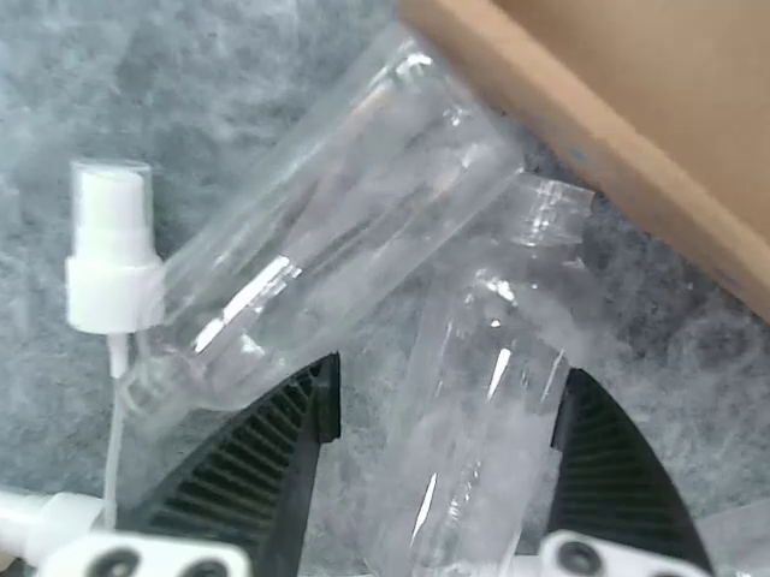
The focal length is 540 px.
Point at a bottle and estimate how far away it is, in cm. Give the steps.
Position in the image: (397, 156)
Edge pixels: (133, 421), (465, 89)
Size in the image = sqrt((465 - 133)**2 + (421 - 89)**2) = 470 px
Actual size ~ 13.4 cm
Distance from the camera = focal length * actual size / size in the image = 540 * 13.4 / 470 = 15.4 cm
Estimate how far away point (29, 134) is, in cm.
14.6
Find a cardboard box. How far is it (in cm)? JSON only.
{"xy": [647, 93], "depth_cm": 13.8}
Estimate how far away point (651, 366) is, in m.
0.159
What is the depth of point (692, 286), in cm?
15.2
